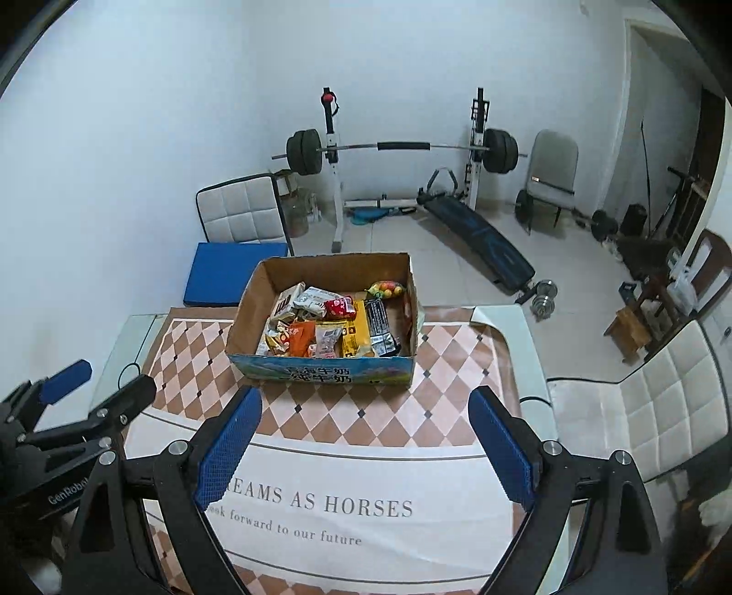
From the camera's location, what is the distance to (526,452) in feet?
0.22

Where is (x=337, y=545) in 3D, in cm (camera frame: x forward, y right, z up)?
(32.4, -3.7, -36.3)

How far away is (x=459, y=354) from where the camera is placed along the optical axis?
551mm

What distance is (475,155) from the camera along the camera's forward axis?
160.1 centimetres

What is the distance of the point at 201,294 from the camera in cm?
103.3

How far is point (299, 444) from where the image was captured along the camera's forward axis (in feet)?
1.49

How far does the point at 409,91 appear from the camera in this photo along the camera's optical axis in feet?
4.82

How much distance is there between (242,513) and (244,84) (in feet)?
6.30

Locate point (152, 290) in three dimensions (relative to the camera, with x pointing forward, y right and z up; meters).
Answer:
(0.842, -0.772, 0.070)

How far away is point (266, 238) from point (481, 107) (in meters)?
1.56

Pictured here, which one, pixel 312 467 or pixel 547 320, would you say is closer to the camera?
pixel 312 467

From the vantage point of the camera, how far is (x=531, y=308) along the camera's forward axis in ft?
4.84

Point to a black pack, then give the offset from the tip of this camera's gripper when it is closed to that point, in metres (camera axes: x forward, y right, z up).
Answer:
(379, 317), offset (0.468, 0.037, 0.019)

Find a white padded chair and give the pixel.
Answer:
[663, 403]

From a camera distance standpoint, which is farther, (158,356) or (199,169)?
(199,169)

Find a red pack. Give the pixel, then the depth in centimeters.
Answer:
(341, 308), 59.2 centimeters

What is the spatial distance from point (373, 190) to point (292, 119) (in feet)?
2.75

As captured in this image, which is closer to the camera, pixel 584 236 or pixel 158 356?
pixel 158 356

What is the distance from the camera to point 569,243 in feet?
6.00

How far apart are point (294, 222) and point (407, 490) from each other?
6.429ft

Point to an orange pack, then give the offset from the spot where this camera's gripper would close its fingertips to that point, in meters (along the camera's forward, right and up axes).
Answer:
(300, 336), offset (0.427, -0.123, -0.018)
